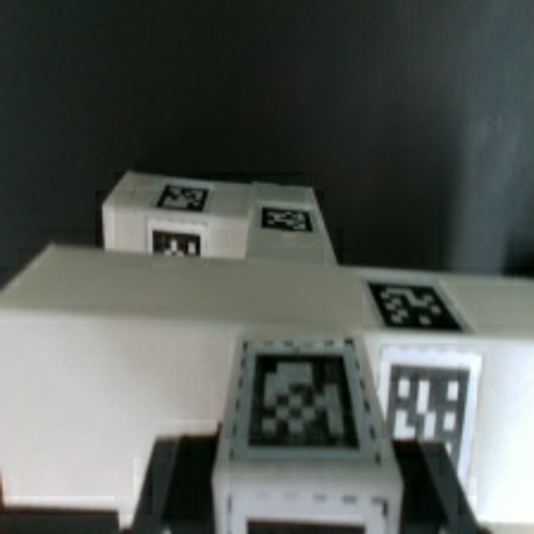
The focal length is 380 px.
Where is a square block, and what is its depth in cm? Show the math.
Location: (323, 461)
Endpoints: (220, 437), (387, 437)
Size in the image = 387 − 220 = 167 px
Physical size ≈ 2.8 cm
Depth = focal length × physical size ÷ size in the image = 380 × 2.8 ÷ 167 = 6.4 cm
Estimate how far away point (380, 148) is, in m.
0.18
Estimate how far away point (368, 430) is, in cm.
6.4
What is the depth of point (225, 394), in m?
0.09
